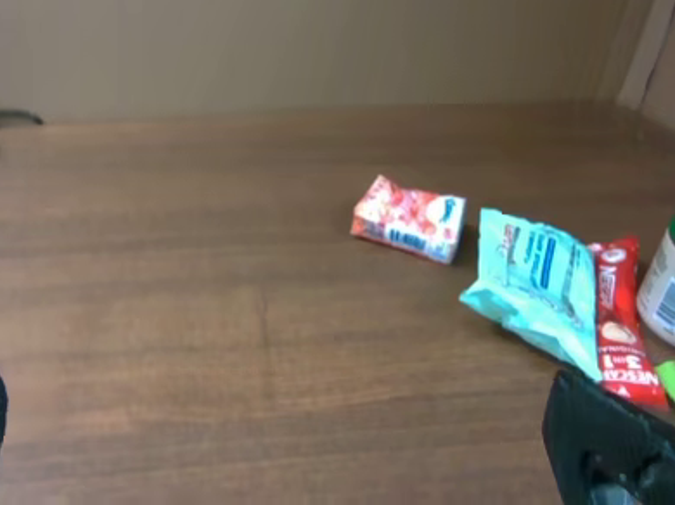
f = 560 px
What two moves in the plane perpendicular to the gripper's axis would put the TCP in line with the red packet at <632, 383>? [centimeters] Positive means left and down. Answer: (-19.0, 14.5)
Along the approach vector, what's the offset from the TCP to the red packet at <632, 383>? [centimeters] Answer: 15.8
